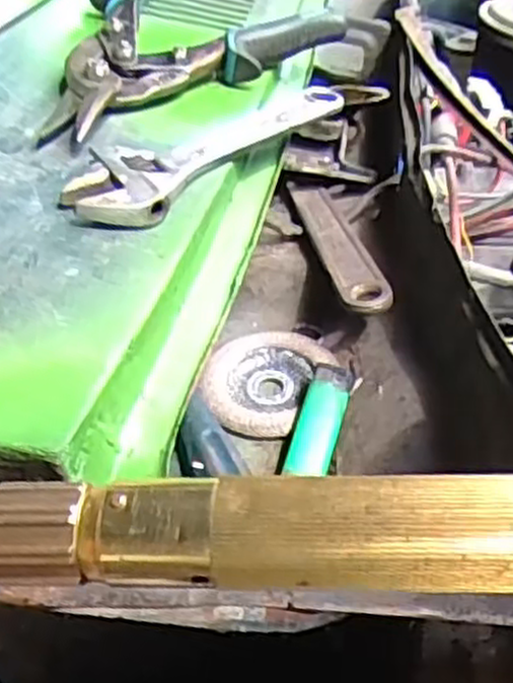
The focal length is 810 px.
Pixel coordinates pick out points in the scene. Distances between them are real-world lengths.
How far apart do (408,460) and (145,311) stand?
17.6cm

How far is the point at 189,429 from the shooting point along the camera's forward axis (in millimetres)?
436

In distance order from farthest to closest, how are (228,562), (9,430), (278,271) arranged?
(278,271)
(9,430)
(228,562)

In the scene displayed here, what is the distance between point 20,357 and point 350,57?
0.61 metres

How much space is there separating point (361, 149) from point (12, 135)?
1.122ft

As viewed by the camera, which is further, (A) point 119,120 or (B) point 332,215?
(B) point 332,215

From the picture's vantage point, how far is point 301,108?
450 millimetres

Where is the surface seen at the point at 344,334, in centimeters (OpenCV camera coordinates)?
(5.5, -0.4, 51.0)

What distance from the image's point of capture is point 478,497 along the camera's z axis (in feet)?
0.60

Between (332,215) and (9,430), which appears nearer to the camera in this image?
(9,430)

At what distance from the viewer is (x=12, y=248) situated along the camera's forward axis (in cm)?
32.1

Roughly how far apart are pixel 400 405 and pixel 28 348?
227 mm

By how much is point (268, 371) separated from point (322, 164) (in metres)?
0.20

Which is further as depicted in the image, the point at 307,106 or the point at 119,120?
the point at 307,106

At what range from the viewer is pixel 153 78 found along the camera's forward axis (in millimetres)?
425

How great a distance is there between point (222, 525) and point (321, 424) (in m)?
0.27

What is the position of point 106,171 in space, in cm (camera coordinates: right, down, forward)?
(-6.2, -7.1, 34.8)

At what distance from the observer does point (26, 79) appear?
0.42 m

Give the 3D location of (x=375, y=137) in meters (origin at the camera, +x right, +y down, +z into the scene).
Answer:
(0.091, -0.155, 0.630)

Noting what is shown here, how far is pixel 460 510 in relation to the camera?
18.2cm

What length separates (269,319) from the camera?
0.54 m

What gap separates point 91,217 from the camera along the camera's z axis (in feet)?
1.10

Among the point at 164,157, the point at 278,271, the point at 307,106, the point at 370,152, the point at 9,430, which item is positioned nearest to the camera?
the point at 9,430
